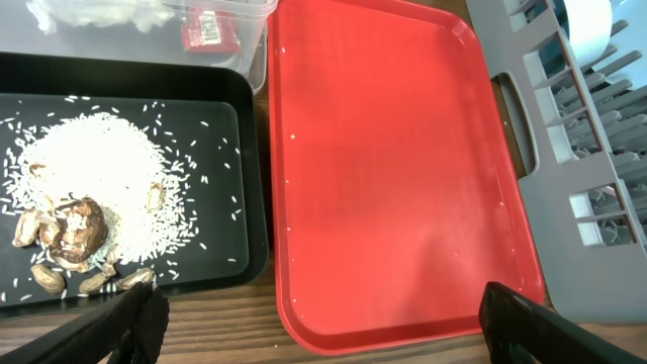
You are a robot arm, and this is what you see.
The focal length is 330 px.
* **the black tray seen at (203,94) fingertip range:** 26.6 centimeters
